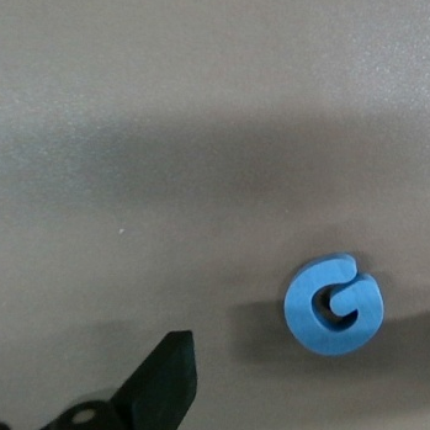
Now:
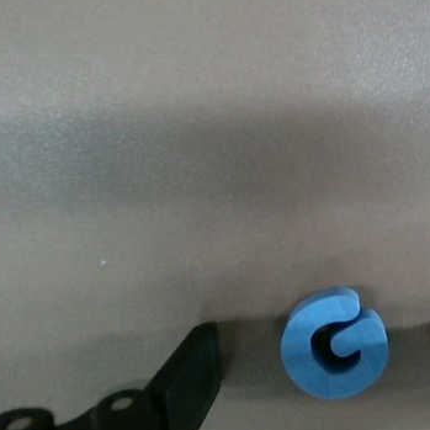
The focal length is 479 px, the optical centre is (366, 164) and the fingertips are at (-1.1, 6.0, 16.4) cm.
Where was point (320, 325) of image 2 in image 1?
[320, 286]
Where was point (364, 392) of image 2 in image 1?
[361, 350]
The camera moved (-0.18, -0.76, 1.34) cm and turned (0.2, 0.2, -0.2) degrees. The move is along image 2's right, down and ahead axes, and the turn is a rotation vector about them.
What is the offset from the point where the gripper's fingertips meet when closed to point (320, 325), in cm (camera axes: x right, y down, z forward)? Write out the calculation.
In image 1: (320, 286)
Lens distortion: small
With the camera's turn undone = (320, 286) rotated by (-0.2, -0.2, 0.2) degrees = (318, 288)
Shift in y = 288 - 325 = -37 px
Pixels from centre = 288 - 164 = 124 px
Depth = (focal length × move down - pixels from centre × move ahead) / shift = (479 × (-0.76) - 124 × 1.34) / (-37) = (-364.04 - 166.16) / (-37) = -530.2 / (-37) = 14.3 cm
Right of the camera = (x - centre x) × depth / focal length = (320 - 366) × 14.3 / 479 = -1.4 cm
Down from the camera = (y - centre y) × depth / focal length = (325 - 164) × 14.3 / 479 = 4.8 cm
From the fingertips = (right, down, depth) - fingertips = (-1.4, 4.8, 14.3) - (-1.1, 6.0, 16.4) = (-0.3, -1.2, -2.1) cm
If I closed now, would that point be between the fingertips? maybe
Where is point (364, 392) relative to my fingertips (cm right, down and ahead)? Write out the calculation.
In image 1: (361, 350)
Lens distortion: small
With the camera's turn undone = (361, 350) rotated by (-0.2, -0.2, 0.2) degrees = (359, 352)
Shift in y = 352 - 392 = -40 px
Pixels from centre = 352 - 164 = 188 px
Depth = (focal length × move down - pixels from centre × move ahead) / shift = (479 × (-0.76) - 188 × 1.34) / (-40) = (-364.04 - 251.92) / (-40) = -615.96 / (-40) = 15.4 cm
Right of the camera = (x - centre x) × depth / focal length = (364 - 366) × 15.4 / 479 = -0.1 cm
Down from the camera = (y - centre y) × depth / focal length = (392 - 164) × 15.4 / 479 = 7.3 cm
From the fingertips = (right, down, depth) - fingertips = (-0.1, 7.3, 15.4) - (-1.1, 6.0, 16.4) = (1.0, 1.3, -1.0) cm
If I closed now, would that point be between the fingertips? maybe
